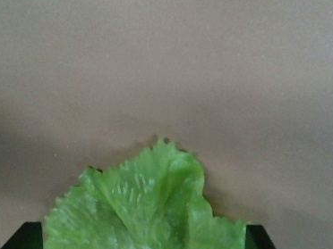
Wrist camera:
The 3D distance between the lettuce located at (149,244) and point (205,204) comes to 4cm.
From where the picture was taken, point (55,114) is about 18cm away.
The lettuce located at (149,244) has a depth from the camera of 19cm.
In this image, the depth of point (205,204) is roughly 18cm.
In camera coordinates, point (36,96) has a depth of 18cm.
